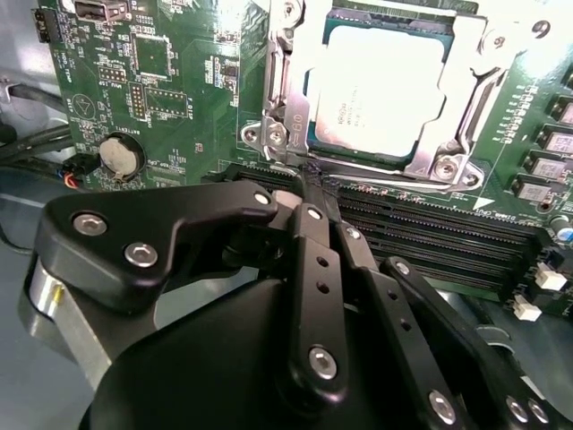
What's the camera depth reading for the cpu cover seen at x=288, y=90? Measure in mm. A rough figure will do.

136

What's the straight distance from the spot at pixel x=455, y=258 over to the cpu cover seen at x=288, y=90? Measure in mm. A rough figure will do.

107

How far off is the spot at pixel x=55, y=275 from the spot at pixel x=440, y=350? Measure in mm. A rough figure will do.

95

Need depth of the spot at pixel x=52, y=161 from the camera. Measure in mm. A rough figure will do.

216

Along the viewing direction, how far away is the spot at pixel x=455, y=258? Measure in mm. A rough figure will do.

165

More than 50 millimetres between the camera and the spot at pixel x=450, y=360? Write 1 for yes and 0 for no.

1

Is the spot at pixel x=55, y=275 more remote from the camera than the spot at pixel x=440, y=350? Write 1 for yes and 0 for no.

0

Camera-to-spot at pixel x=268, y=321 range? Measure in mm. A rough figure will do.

76

